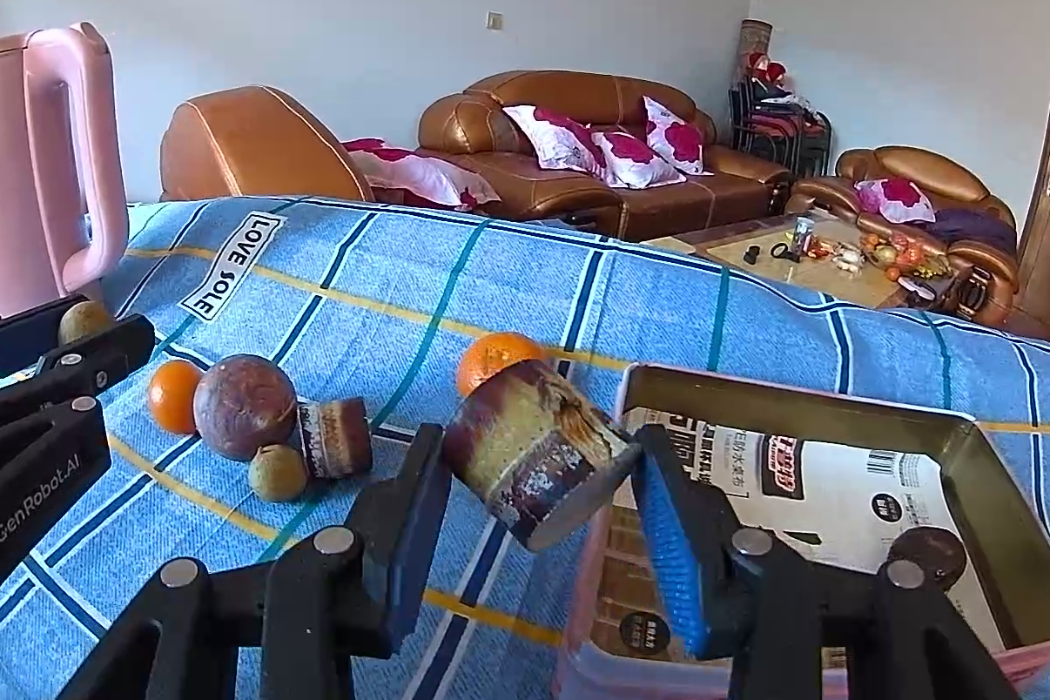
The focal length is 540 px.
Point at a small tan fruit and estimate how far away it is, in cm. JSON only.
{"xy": [277, 471], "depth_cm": 18.9}
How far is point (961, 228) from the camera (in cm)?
246.5
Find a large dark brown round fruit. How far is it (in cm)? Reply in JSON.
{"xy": [243, 400], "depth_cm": 19.9}
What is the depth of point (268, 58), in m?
1.86
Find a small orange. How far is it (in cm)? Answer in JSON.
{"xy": [489, 353], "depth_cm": 25.8}
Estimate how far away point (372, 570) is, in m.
0.07
